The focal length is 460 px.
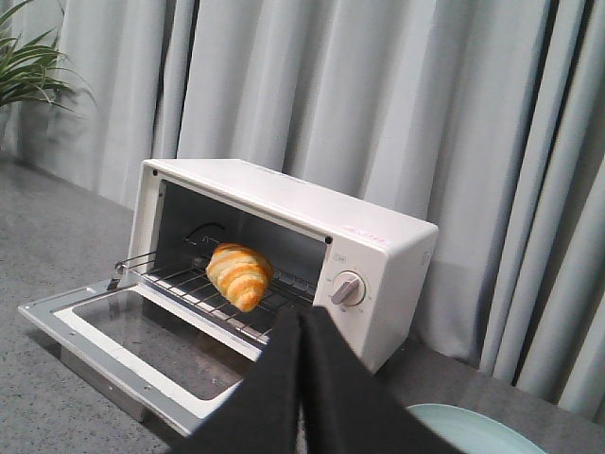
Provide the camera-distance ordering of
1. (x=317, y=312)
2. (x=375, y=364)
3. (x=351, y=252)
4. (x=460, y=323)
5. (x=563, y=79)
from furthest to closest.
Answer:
(x=460, y=323) > (x=563, y=79) > (x=375, y=364) > (x=351, y=252) > (x=317, y=312)

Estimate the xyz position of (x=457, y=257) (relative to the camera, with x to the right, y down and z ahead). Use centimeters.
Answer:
(23.8, 6.4, 73.4)

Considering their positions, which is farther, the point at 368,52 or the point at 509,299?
the point at 368,52

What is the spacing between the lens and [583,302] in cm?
64.0

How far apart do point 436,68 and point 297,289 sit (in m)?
0.40

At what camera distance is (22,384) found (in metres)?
0.46

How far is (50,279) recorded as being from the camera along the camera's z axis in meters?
0.67

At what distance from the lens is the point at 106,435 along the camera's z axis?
16.75 inches

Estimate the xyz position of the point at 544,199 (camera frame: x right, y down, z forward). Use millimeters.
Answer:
(331, -25, 648)

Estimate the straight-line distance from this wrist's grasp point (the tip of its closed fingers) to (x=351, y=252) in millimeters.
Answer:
377

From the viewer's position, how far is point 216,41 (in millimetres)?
881

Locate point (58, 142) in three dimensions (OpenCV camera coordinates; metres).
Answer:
(-0.616, -0.185, 1.159)

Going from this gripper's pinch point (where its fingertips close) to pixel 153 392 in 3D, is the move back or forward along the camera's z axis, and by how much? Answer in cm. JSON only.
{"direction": "forward", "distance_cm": 32.9}

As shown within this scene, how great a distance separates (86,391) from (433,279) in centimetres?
52.3

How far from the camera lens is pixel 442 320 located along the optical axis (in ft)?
2.48

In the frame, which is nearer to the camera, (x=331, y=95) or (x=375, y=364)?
(x=375, y=364)

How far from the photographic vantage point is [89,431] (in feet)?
1.39

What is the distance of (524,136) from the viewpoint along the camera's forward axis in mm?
666

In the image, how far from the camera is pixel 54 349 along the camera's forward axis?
523 millimetres

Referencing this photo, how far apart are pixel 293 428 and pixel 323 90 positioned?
0.77m

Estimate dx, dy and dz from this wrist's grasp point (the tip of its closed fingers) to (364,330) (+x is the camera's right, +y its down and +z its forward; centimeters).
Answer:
(6.1, 8.8, 37.3)

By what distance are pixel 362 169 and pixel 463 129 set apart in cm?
18.5

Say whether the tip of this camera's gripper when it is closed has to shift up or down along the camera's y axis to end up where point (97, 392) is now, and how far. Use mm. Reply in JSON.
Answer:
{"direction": "down", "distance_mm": 147}

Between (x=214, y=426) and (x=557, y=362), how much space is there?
2.382ft

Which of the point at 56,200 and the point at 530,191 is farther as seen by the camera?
the point at 56,200

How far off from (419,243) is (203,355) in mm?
299

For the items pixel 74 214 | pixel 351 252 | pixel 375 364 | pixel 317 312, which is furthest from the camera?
pixel 74 214
